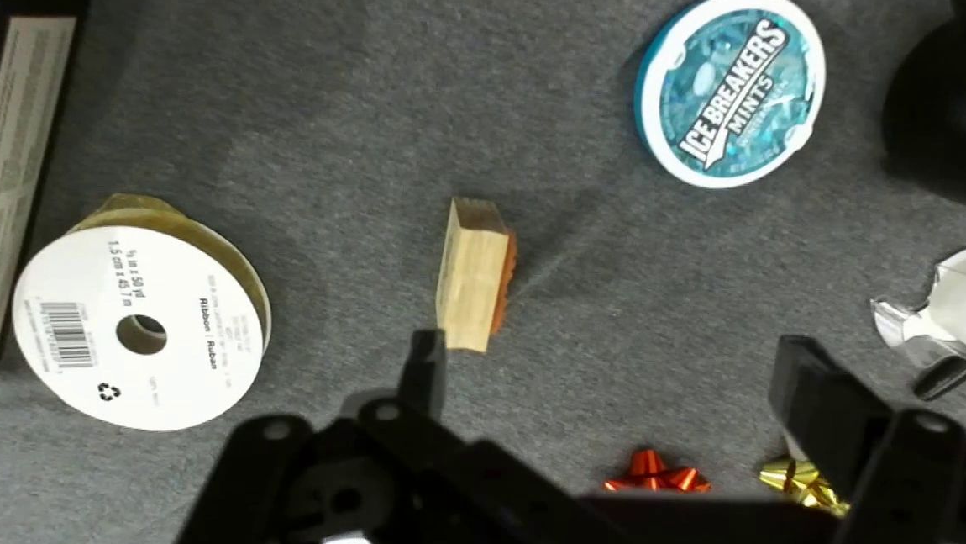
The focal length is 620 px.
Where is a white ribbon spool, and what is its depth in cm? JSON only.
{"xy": [144, 327], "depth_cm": 27.2}
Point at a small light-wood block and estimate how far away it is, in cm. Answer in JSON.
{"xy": [471, 277], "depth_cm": 23.8}
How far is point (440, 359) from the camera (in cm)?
14.3
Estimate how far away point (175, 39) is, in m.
0.237
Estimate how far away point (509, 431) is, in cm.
33.3
